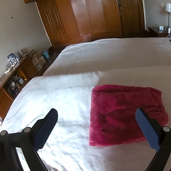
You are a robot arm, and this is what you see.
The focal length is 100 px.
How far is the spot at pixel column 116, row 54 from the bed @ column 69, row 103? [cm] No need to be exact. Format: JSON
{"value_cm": 81}
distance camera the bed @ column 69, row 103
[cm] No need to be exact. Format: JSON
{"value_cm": 56}
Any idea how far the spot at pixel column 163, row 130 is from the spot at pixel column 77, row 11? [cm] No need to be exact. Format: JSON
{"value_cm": 359}
